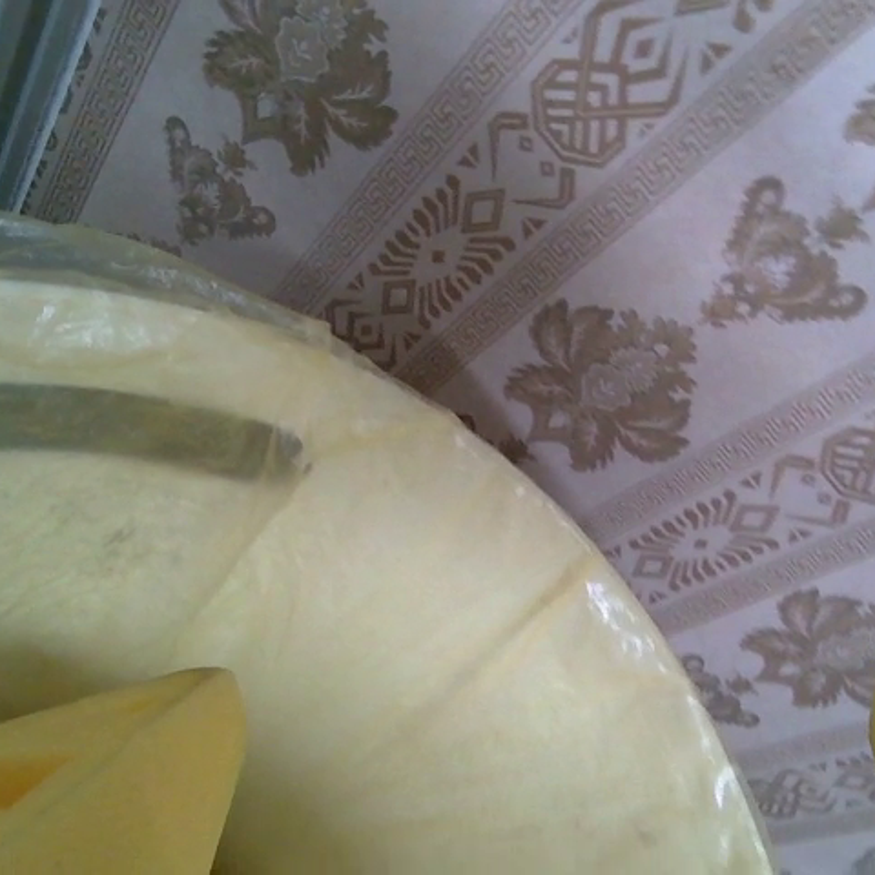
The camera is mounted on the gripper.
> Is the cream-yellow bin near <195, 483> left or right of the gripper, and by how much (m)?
left: 0.090
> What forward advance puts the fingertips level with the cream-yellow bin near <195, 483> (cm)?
8.5
